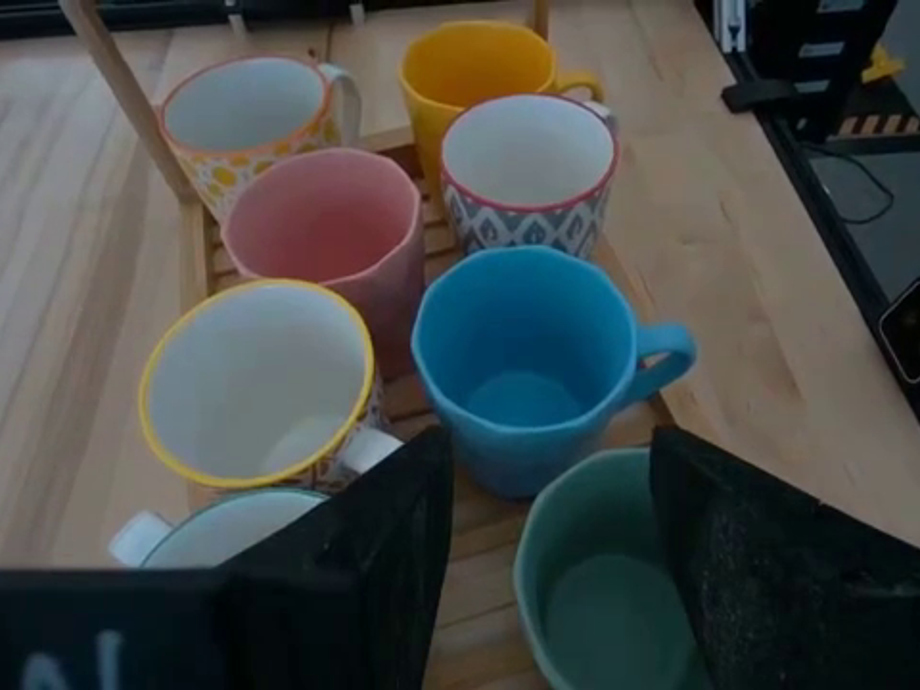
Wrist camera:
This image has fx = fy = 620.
What left-right and up-down translation of the end effector aligns it with the green mug located at (608, 574), leaving depth alone? Give it in centimetres. Answer in JSON. Positive means right and up.
Answer:
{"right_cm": 4, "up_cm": -13}
Going 8 centimeters along the direction the fingers point: short of the green mug located at (608, 574) still? Answer in JSON.
Answer:
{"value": true}
